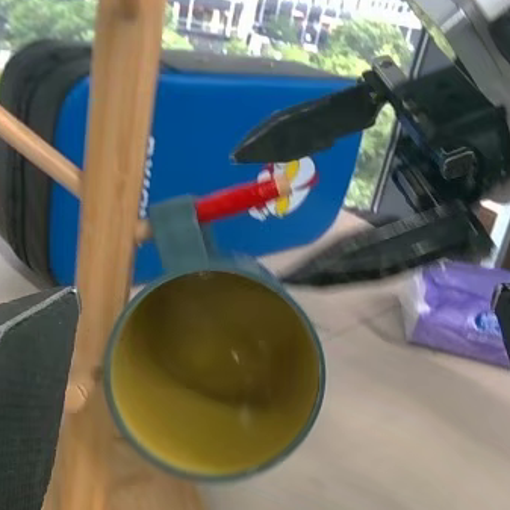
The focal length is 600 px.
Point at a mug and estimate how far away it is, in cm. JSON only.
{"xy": [212, 362], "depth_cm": 26.2}
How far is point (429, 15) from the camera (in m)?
0.214
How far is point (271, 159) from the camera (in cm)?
29.2
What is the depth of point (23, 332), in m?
0.078
